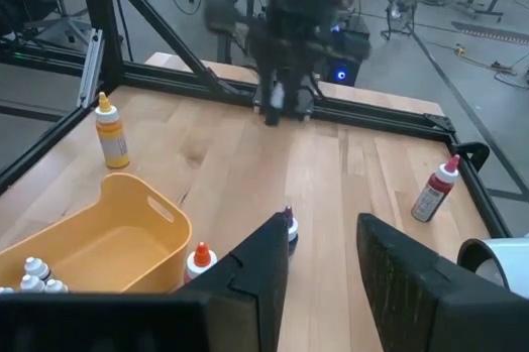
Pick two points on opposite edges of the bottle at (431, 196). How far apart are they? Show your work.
Physical size ≈ 11.8 cm
Endpoints: (416, 219), (459, 155)
Size in pixels = √((459 − 416)² + (219 − 155)²) = 77 px
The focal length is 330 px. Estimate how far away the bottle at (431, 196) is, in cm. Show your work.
Depth = focal length × physical size / size in pixels = 330 × 11.8 / 77 = 50.6 cm
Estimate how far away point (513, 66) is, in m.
3.71
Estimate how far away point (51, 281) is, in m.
0.31
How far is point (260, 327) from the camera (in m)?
0.07
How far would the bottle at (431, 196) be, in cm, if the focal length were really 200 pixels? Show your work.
Depth = focal length × physical size / size in pixels = 200 × 11.8 / 77 = 30.6 cm
